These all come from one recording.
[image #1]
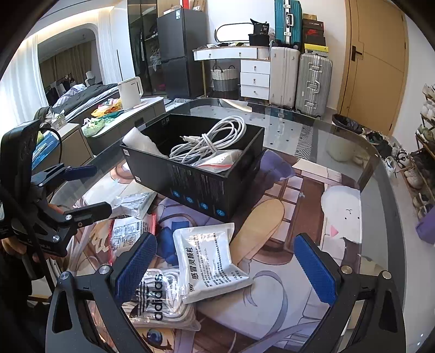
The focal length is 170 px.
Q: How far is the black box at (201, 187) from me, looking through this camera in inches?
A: 6.8 in
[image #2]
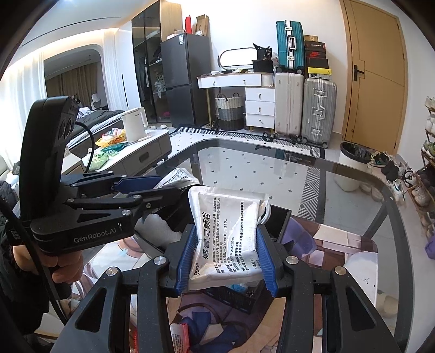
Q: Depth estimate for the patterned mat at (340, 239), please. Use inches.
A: 8.9 in
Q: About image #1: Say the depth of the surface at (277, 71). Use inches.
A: 54.4 in
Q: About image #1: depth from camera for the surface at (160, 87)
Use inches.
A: 88.5 in
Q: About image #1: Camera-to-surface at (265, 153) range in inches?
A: 11.9 in
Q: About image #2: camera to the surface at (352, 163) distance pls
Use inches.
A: 32.7 in
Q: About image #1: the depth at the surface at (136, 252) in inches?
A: 3.1 in
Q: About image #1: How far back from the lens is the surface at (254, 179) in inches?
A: 9.9 in
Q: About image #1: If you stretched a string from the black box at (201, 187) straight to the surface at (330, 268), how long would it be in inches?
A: 5.5 in
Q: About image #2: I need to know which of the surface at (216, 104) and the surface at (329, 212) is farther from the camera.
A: the surface at (216, 104)
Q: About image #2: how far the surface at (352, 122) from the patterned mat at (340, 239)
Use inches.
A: 86.0 in
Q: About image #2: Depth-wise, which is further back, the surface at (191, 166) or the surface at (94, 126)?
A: the surface at (94, 126)
